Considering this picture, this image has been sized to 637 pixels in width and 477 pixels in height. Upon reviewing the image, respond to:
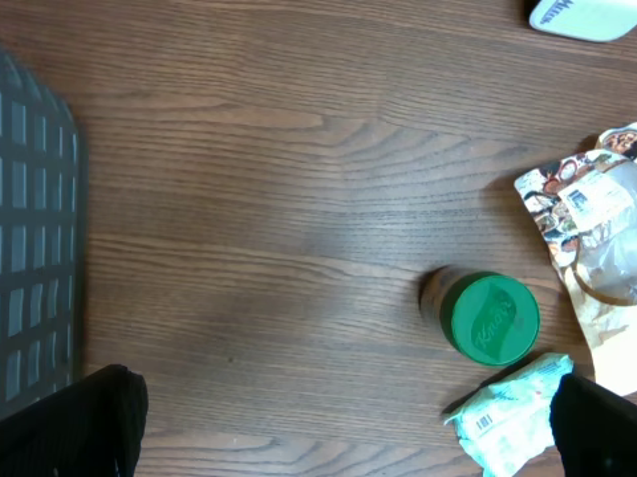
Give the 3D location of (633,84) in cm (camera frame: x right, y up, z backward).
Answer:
(29.2, 14.4, -37.8)

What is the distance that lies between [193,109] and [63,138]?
10.3 cm

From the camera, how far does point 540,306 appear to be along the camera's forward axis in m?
0.38

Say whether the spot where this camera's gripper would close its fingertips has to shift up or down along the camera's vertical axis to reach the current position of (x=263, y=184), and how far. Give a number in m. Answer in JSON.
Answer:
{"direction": "up", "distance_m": 0.080}

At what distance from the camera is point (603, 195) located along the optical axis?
32.7 cm

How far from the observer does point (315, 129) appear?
373 mm

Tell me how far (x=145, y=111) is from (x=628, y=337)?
0.44m

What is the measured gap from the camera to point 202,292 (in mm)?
374

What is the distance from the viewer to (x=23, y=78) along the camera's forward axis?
10.19 inches

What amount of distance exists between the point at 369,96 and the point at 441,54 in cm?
7.5

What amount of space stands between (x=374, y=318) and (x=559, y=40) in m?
0.30

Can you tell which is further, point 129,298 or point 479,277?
point 129,298

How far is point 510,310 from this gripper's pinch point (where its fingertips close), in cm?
23.9

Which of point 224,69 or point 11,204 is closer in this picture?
point 11,204

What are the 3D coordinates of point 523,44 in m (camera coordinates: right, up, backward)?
(0.185, 0.175, -0.376)

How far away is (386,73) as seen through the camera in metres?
0.37

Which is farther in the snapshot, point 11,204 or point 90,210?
point 90,210

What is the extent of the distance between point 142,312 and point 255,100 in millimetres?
204

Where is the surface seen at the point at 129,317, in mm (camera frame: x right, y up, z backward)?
(-159, -67, -373)

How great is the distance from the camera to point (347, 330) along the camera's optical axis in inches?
14.84

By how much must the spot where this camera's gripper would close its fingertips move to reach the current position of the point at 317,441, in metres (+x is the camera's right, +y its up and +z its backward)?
(-0.006, -0.146, -0.284)

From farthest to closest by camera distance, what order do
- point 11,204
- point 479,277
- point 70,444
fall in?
point 479,277, point 11,204, point 70,444

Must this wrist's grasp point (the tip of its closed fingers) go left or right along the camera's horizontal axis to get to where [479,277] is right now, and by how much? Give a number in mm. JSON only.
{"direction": "right", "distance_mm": 109}

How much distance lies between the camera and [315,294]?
376 millimetres

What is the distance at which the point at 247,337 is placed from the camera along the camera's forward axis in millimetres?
375

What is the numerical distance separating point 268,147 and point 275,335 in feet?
0.53

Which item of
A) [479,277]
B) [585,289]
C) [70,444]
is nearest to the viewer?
[70,444]
